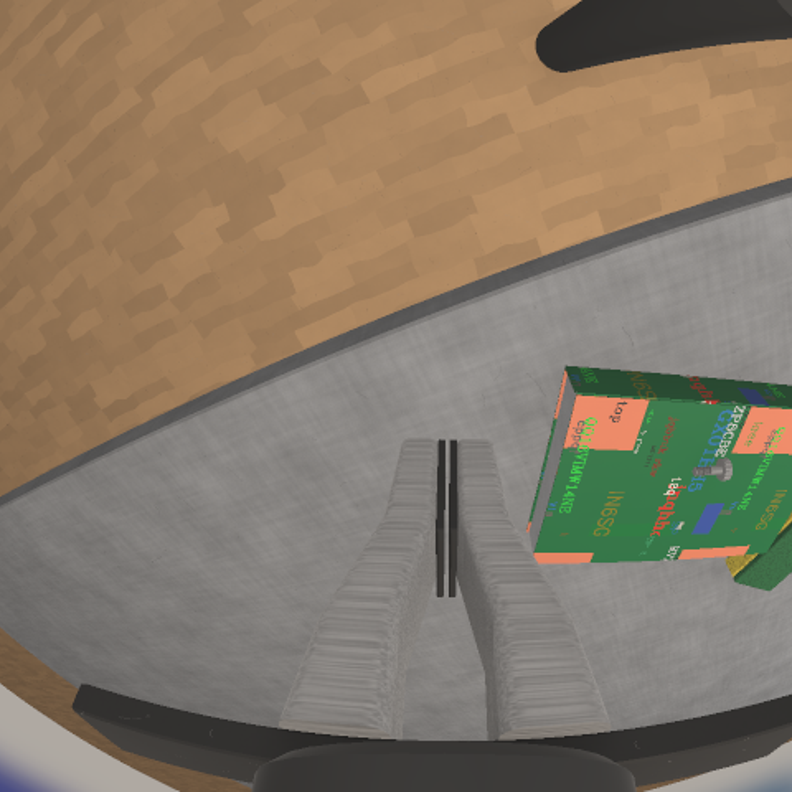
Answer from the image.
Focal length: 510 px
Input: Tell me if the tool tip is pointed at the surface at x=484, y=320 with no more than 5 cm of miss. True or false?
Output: True.
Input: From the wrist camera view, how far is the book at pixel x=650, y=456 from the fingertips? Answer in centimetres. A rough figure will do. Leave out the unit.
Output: 21
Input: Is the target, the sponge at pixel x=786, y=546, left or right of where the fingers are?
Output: right
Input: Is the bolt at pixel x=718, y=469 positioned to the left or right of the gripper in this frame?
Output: right
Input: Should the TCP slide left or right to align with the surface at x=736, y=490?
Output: right
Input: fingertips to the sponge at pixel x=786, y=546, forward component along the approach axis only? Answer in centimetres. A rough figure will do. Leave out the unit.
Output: 14
